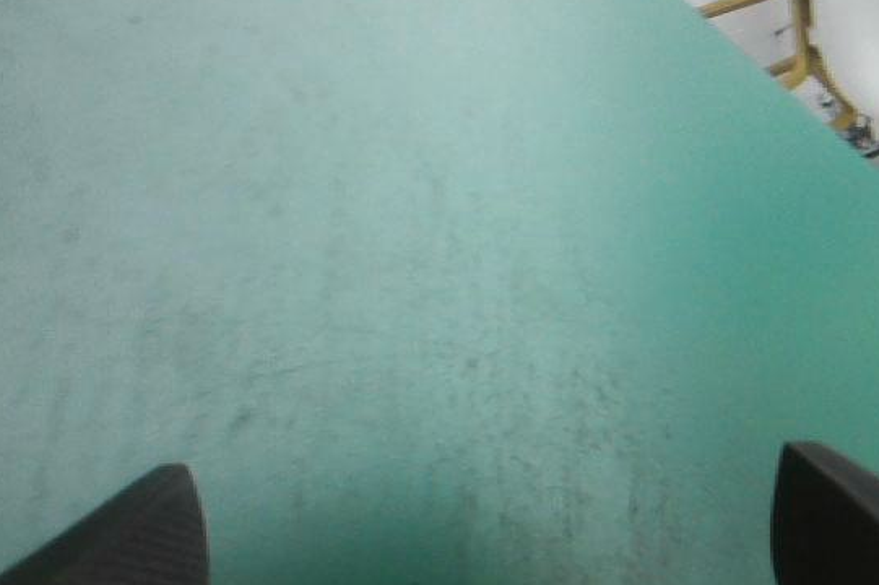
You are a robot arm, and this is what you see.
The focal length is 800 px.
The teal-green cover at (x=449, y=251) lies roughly 24.9 cm from the fingertips.
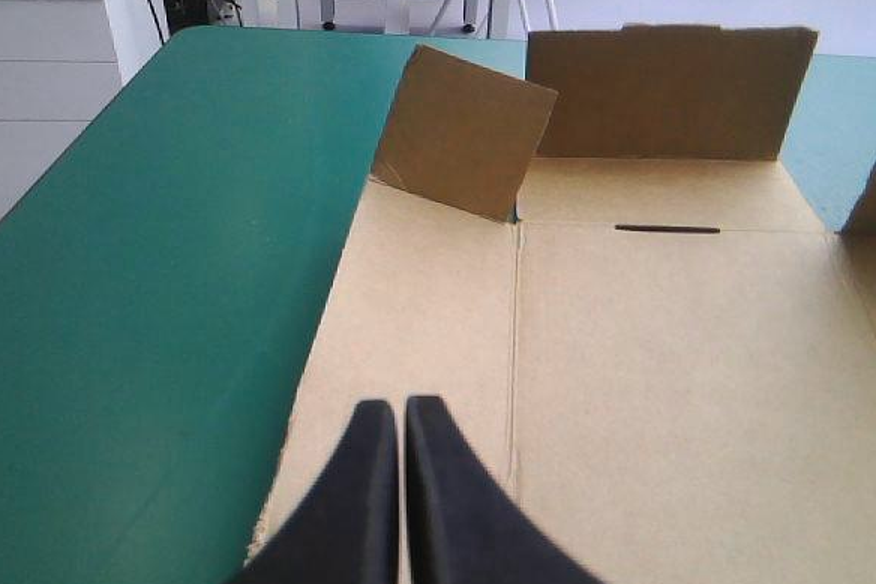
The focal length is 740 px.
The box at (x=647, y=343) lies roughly 30.0 cm from the fingertips.
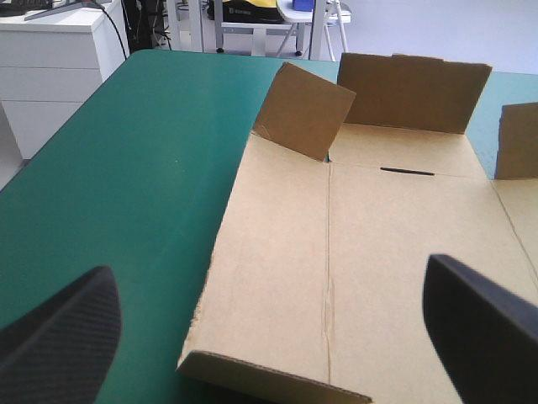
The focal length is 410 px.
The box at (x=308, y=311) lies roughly 20.4 cm from the fingertips.
